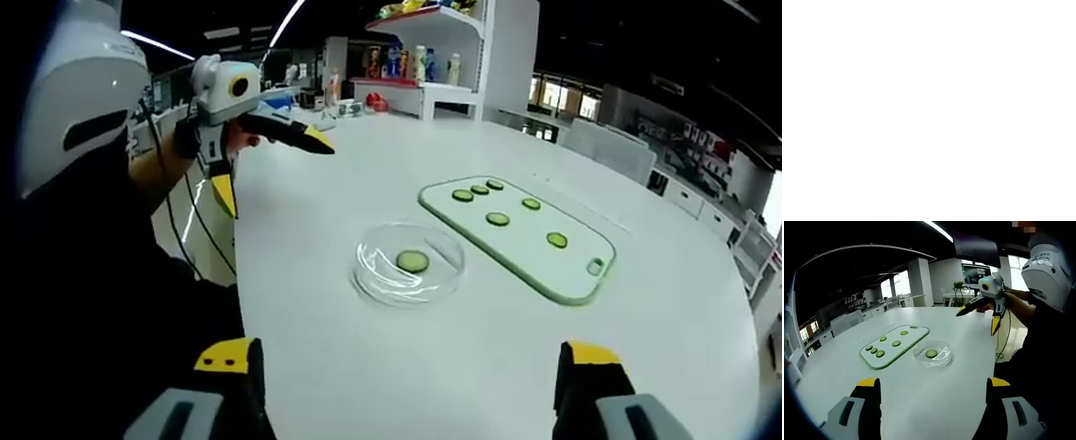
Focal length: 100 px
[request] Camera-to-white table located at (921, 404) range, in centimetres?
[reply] 14.0 cm
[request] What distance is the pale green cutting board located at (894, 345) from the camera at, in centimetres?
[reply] 32.4 cm
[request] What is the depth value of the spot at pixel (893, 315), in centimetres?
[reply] 82.7 cm
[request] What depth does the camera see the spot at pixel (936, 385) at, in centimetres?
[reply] 17.8 cm
